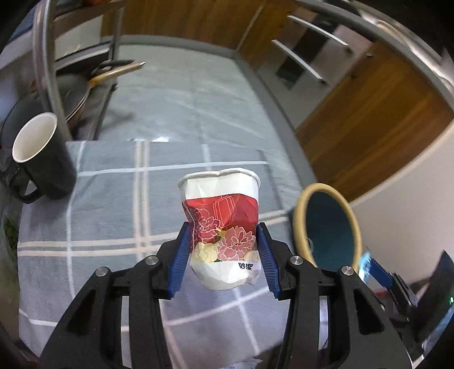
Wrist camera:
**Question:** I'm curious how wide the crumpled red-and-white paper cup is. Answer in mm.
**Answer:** For the crumpled red-and-white paper cup, the width is 43 millimetres.

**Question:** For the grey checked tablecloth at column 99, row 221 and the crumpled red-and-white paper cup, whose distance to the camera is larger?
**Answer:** Of the grey checked tablecloth and the crumpled red-and-white paper cup, the camera is farther from the grey checked tablecloth.

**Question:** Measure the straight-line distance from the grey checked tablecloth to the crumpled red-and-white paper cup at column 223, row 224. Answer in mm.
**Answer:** distance from the grey checked tablecloth to the crumpled red-and-white paper cup is roughly 212 millimetres

